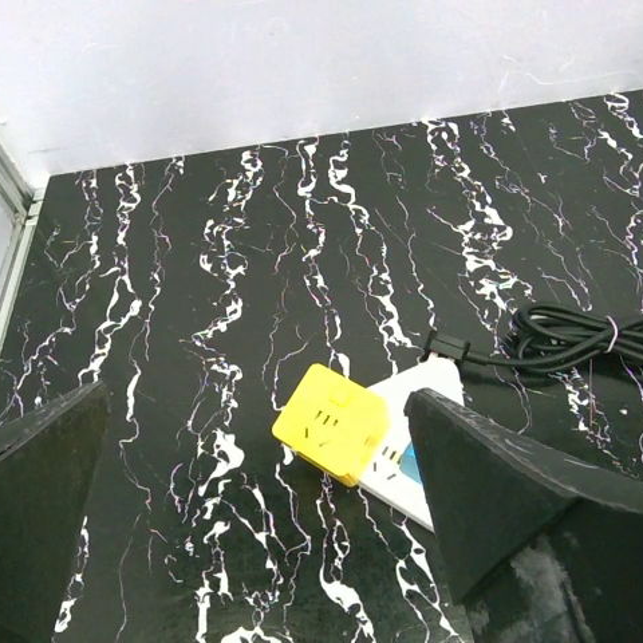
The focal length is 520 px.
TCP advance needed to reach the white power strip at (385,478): 81 millimeters.
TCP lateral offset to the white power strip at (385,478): Right by 88 millimeters.
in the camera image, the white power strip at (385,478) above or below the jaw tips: Below.
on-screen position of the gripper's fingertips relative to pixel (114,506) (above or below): Above.
